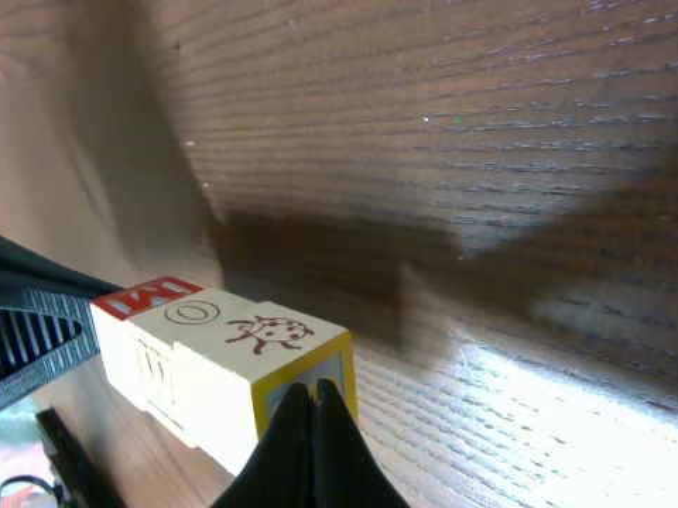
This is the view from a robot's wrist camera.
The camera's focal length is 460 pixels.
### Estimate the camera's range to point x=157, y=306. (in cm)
About 12.9 cm

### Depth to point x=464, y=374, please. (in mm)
About 110 mm

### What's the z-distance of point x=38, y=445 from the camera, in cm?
About 89.8 cm

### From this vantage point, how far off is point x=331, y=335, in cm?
About 10.5 cm

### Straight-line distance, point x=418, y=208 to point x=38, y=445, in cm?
About 109.8 cm

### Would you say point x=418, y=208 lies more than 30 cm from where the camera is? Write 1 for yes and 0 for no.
0

